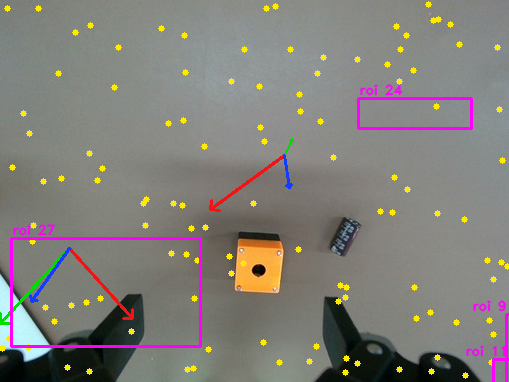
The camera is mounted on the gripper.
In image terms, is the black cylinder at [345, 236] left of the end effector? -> no
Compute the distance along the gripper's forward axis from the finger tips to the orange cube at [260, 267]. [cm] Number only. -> 33.4
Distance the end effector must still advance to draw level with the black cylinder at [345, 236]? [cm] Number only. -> 35.1
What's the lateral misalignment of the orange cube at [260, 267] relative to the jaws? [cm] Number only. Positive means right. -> 2.0
